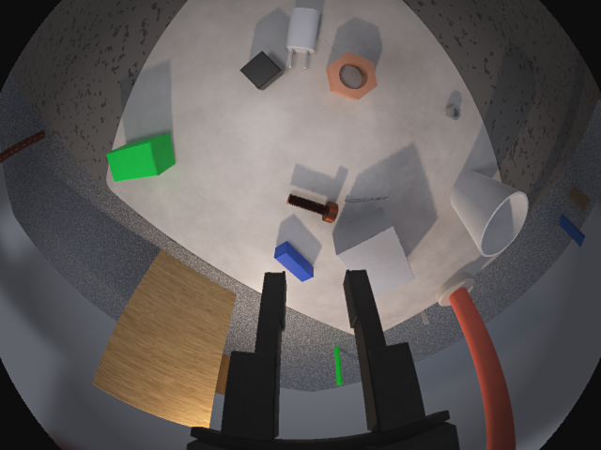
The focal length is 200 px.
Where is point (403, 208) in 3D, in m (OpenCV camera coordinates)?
(0.126, -0.020, 0.229)

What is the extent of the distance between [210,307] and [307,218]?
1.380 metres

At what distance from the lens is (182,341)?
977 millimetres

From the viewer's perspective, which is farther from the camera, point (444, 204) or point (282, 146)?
point (444, 204)

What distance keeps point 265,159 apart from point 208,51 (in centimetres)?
13.1

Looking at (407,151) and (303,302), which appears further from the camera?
(303,302)

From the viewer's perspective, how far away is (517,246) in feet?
4.173

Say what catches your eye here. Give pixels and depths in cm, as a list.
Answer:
- bolt (316, 207): 21.2 cm
- block (294, 262): 24.9 cm
- box (374, 251): 21.5 cm
- charger (302, 31): 11.2 cm
- nut (362, 69): 13.4 cm

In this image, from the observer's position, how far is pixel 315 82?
0.154 m

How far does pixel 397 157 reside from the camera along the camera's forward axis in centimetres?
19.3

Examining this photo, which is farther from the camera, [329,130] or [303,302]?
[303,302]

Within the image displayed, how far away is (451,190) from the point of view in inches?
8.31

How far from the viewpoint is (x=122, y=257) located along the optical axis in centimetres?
137.1

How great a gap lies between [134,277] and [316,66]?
2267 mm

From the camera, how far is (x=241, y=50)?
13.3 cm

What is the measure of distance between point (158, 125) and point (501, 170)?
1.486 ft

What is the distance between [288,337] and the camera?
79.10 inches

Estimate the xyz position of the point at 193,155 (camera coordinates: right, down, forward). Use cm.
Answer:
(-11.6, -7.6, 19.3)
